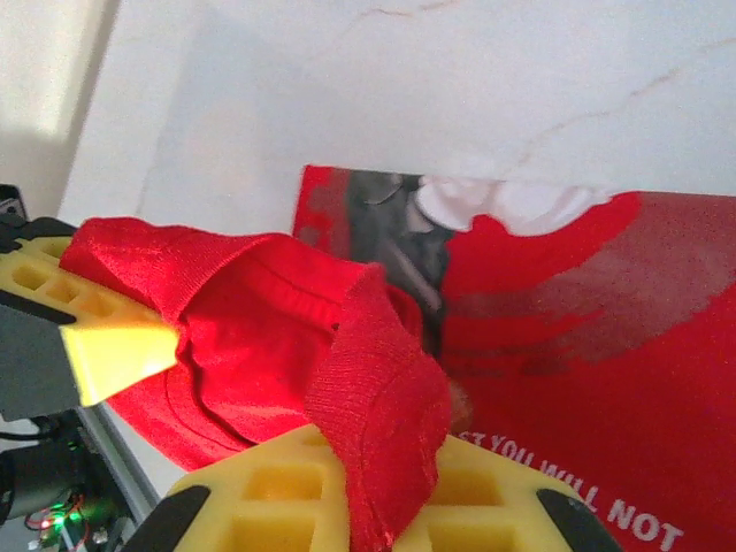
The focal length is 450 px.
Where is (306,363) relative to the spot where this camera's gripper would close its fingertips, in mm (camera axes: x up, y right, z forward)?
(3, -22, 61)

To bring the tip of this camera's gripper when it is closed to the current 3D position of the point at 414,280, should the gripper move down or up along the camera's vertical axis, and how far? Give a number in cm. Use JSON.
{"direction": "up", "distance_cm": 3.2}

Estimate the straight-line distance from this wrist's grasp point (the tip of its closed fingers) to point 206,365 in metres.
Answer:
0.085

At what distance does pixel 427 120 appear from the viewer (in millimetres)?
258

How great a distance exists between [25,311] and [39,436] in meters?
0.466

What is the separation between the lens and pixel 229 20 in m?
0.391

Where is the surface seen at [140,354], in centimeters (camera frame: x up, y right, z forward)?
(-2.8, -7.9, 15.8)

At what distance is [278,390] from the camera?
15.0 cm

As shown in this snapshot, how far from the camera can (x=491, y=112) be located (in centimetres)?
23.5

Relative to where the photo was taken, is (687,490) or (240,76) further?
(240,76)

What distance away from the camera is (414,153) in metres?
0.261

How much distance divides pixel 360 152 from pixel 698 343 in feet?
0.668

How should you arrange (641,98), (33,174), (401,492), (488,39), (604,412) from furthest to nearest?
1. (33,174)
2. (488,39)
3. (641,98)
4. (604,412)
5. (401,492)

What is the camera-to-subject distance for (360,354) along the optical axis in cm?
7.4

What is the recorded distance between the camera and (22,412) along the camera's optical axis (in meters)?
0.157

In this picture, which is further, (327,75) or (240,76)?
(240,76)

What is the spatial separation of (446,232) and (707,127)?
0.111 m

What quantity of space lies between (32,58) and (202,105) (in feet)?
1.033

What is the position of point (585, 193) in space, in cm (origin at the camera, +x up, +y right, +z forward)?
(3.4, 9.1, 18.6)

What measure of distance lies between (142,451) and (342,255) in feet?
0.965

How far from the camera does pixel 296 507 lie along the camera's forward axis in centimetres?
6.0

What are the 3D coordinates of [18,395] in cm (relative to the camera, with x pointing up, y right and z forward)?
(-4.1, -11.8, 15.3)

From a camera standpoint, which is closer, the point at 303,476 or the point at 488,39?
the point at 303,476

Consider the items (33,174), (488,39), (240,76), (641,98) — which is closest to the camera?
(641,98)

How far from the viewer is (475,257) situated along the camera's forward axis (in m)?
0.201

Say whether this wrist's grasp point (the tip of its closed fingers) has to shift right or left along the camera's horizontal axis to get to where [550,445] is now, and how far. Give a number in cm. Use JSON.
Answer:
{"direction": "right", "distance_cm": 7.0}

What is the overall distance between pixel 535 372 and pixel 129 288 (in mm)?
156
